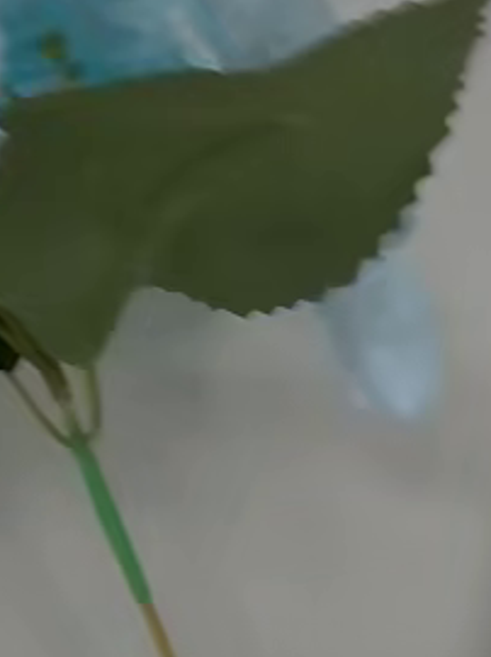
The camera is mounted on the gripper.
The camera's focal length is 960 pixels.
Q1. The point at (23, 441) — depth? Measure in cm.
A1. 26.1 cm.

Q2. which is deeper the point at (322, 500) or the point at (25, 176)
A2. The point at (322, 500).

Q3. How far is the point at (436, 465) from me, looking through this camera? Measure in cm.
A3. 27.2 cm.

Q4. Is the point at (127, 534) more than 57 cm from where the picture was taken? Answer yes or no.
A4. No.

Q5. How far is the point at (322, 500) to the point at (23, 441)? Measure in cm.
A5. 8.5 cm.

